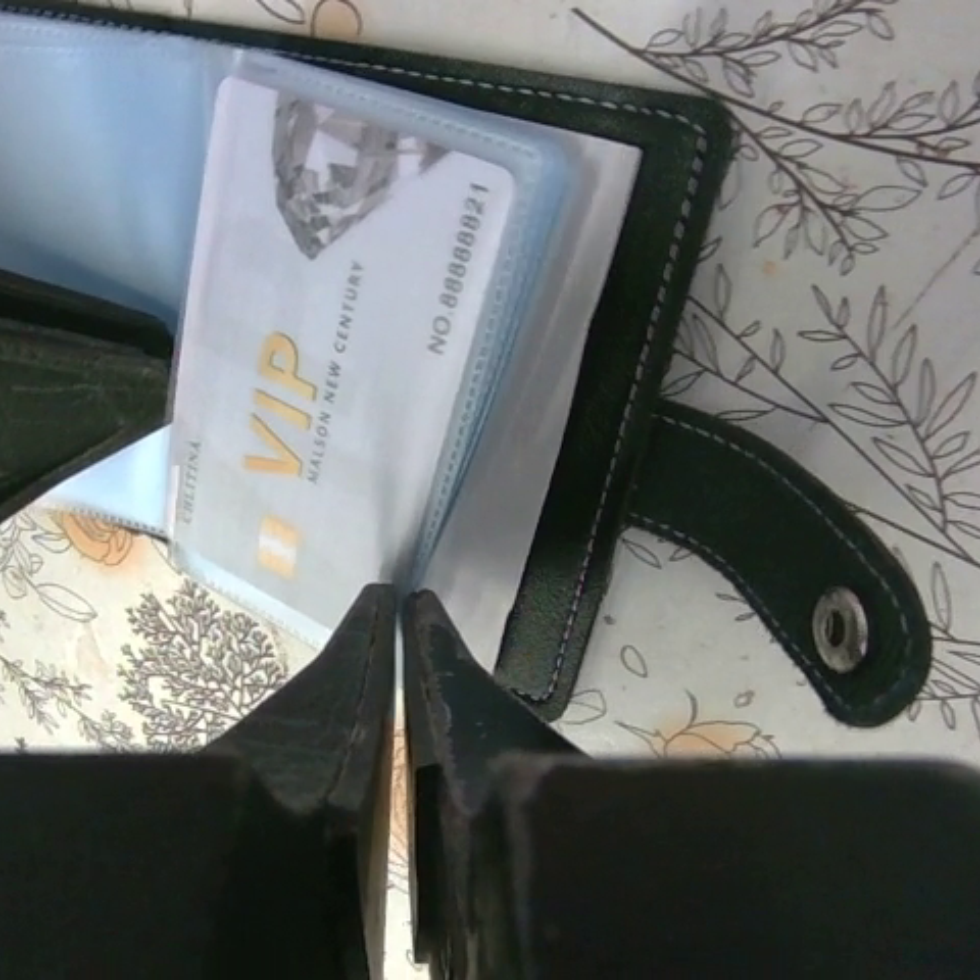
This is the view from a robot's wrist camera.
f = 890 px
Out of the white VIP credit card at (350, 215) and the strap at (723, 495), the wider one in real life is the white VIP credit card.
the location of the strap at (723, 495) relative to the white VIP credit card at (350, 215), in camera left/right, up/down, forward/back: 6 cm right, 4 cm down and 0 cm back
